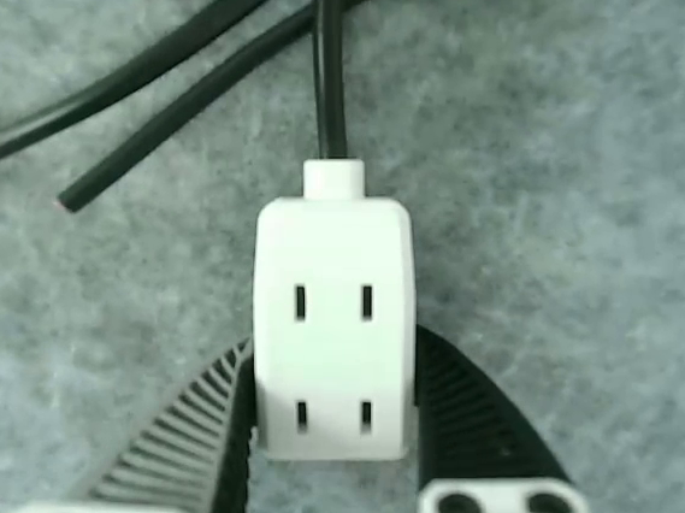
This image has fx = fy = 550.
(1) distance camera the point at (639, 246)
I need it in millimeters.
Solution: 130 millimeters.
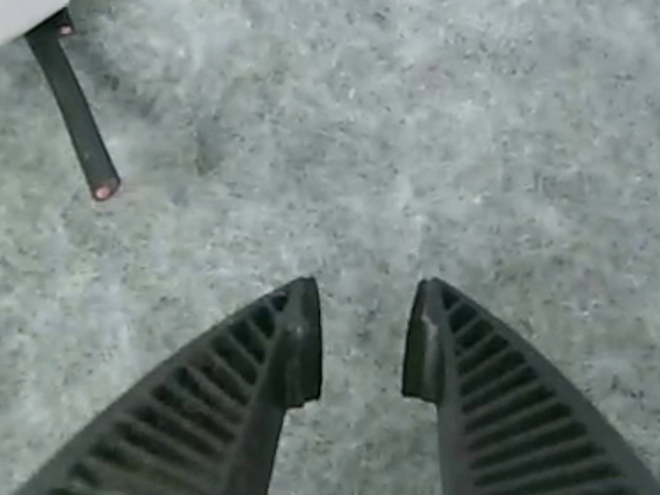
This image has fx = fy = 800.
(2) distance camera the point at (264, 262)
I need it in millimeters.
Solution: 165 millimeters.
